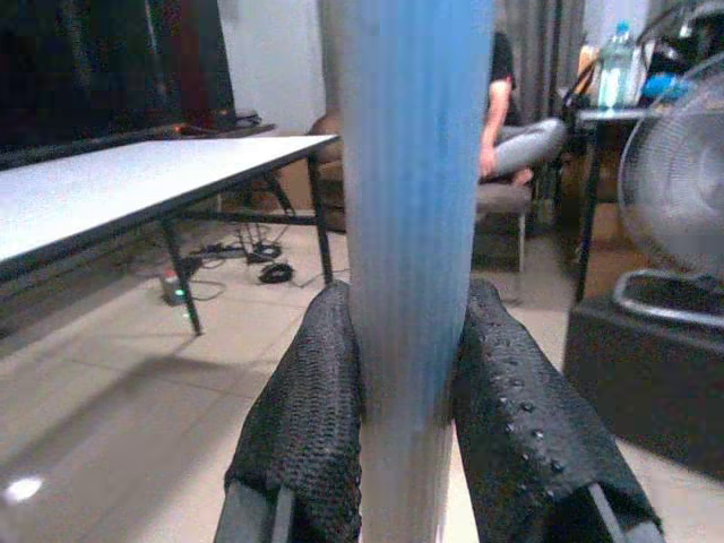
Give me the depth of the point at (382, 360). 77 millimetres
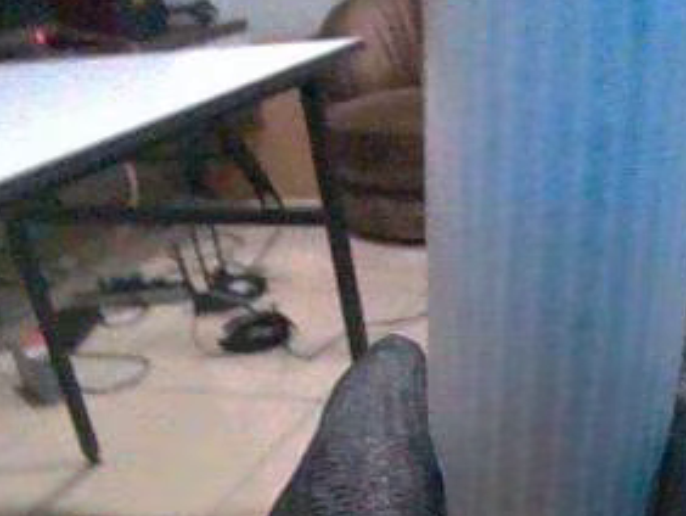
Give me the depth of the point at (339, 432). 83 millimetres
